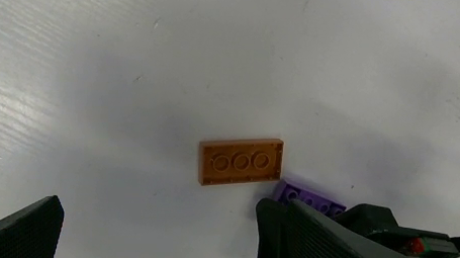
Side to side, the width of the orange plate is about 3.3 cm.
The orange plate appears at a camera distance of 29.6 cm.
